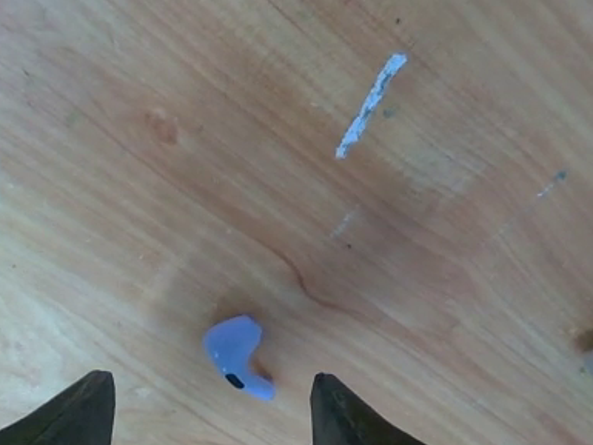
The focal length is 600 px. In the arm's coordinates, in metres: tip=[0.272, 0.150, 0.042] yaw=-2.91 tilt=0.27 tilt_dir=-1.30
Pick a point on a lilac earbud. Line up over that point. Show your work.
Lilac earbud: pixel (230, 341)
Spot straight below the gripper: (214, 339)
Gap right in the picture ≈ 0.004 m
Gap up in the picture ≈ 0.000 m
Picture right, in the arm's axes = (cos(yaw), sin(yaw)) = (cos(-2.91), sin(-2.91)) = (-0.973, -0.230)
Picture up, in the arm's axes = (-sin(yaw), cos(yaw)) = (0.230, -0.973)
Move = gap right * picture right + gap up * picture up = 0.004 * (-0.973, -0.230) + 0.000 * (0.230, -0.973) = (-0.004, -0.001) m
New position = tip + move = (0.272, 0.150) + (-0.004, -0.001) = (0.268, 0.149) m
Distance to move = sqrt((-0.004)^2 + (-0.001)^2) = 0.004 m
Lined up before moving (within 0.02 m)? 0.004 < 0.02, so yes
